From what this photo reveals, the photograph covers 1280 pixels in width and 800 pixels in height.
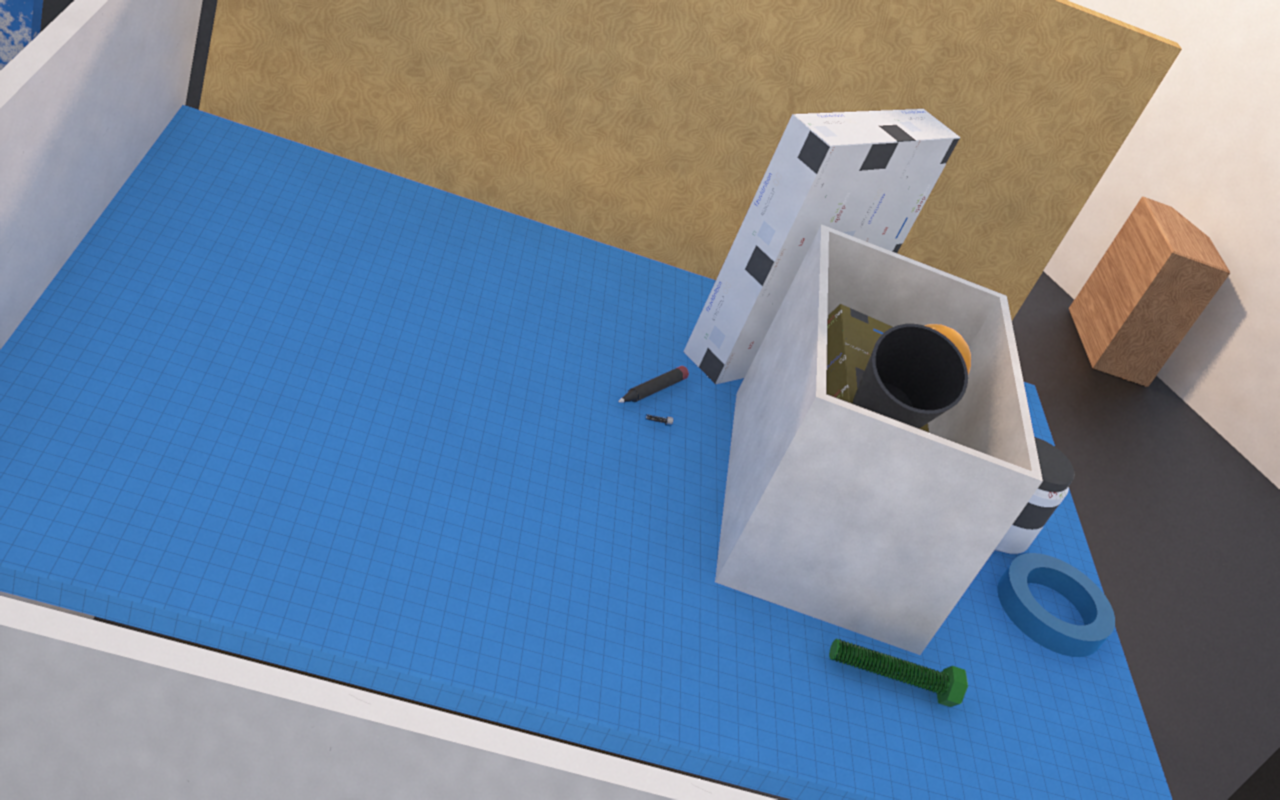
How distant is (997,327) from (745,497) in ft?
1.03

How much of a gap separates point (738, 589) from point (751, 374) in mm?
279

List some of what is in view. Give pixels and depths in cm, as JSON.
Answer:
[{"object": "cup", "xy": [912, 375], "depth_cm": 122.8}, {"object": "bolt", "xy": [904, 671], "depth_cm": 117.4}]

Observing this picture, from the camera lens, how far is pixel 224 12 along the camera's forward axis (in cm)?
163.7

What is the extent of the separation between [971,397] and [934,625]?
0.782 feet

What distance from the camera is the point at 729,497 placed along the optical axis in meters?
1.29

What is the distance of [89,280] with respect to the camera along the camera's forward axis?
123.3cm

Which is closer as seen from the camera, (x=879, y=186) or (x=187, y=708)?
(x=187, y=708)

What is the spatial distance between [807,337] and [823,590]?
0.22m

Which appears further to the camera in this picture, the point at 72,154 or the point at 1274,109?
the point at 1274,109

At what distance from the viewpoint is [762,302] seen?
4.589ft

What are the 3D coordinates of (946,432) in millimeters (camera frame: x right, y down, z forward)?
(305, 32, 1352)

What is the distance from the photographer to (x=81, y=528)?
39.88 inches

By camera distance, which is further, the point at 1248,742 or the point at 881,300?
the point at 1248,742

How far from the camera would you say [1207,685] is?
9.102ft

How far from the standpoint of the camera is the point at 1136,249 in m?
3.66

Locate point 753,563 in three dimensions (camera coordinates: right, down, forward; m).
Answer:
(0.100, 0.144, 1.192)

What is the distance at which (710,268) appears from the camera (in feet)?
5.98
